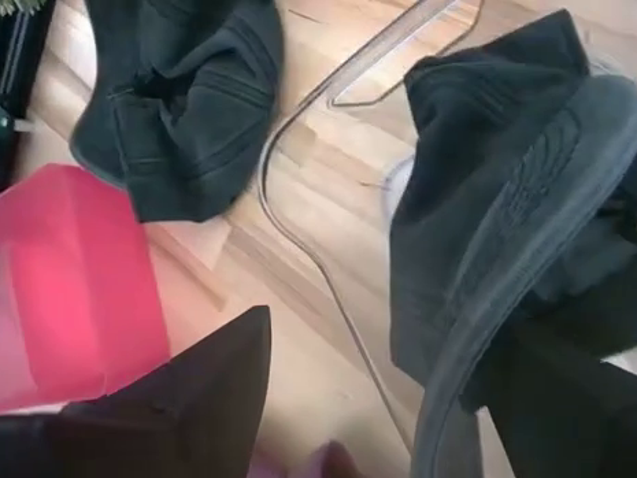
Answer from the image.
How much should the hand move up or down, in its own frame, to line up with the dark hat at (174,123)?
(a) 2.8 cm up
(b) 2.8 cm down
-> (a)
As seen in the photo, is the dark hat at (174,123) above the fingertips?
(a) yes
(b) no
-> (a)
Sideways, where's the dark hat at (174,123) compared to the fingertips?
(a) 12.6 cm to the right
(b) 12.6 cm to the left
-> (b)
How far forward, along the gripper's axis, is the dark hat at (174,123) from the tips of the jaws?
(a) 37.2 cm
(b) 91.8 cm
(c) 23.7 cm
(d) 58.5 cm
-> (c)
